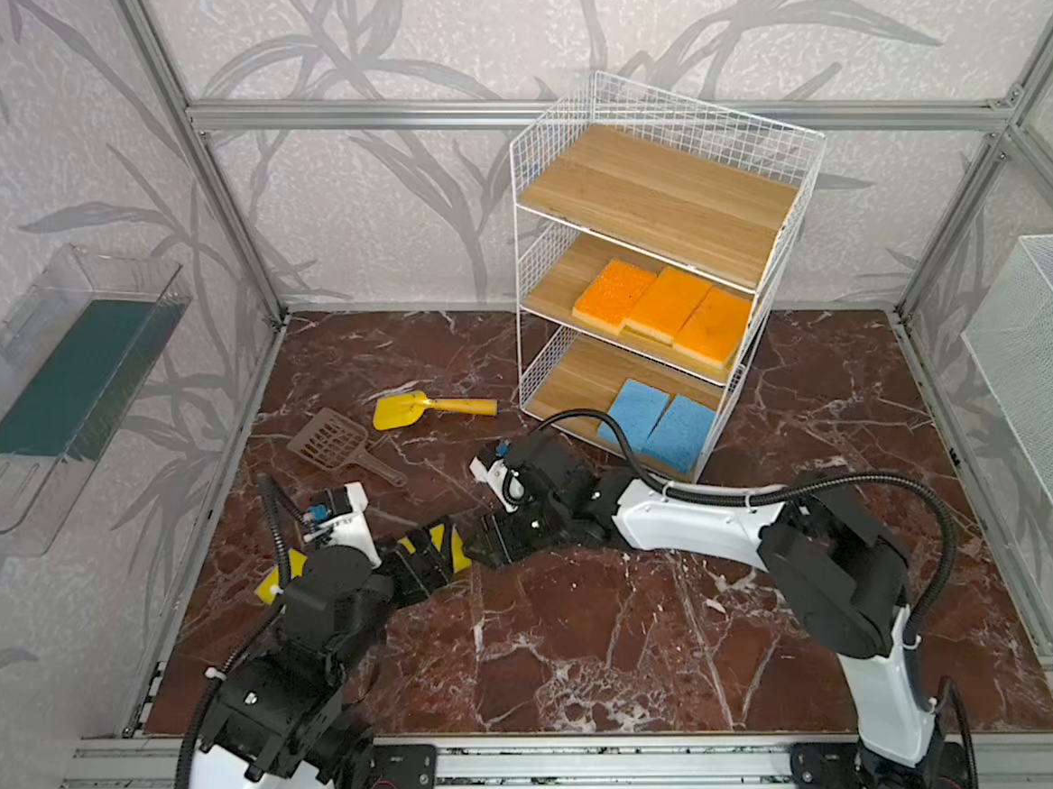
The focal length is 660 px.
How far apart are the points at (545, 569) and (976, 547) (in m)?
0.613
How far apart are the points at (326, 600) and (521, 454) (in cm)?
26.3
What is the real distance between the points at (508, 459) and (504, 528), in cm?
9.9
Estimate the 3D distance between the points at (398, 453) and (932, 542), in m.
0.800
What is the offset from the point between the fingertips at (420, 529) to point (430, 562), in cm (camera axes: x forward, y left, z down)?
-9.3, -3.0, 1.0
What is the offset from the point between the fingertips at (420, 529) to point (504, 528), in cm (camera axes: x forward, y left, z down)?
2.5, -9.5, 0.5
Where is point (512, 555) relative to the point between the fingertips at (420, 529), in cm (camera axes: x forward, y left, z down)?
1.8, -10.6, 3.6
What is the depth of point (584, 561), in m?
0.929
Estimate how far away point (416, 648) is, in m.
0.852
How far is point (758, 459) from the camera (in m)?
1.037
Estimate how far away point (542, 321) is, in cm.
89.9
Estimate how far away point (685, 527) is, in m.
0.607
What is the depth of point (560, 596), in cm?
89.4
